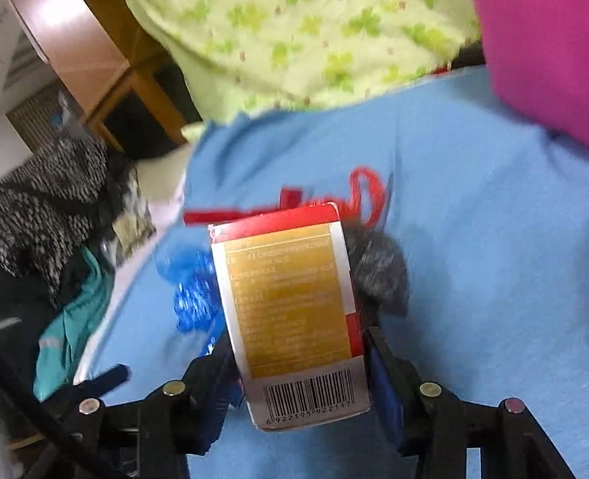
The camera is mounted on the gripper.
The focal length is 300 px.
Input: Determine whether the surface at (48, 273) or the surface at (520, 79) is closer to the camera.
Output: surface at (520, 79)
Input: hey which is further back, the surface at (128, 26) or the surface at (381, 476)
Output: surface at (128, 26)
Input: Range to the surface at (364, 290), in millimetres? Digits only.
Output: 206
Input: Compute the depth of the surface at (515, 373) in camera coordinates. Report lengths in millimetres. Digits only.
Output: 140
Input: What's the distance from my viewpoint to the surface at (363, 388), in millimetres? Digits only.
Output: 101
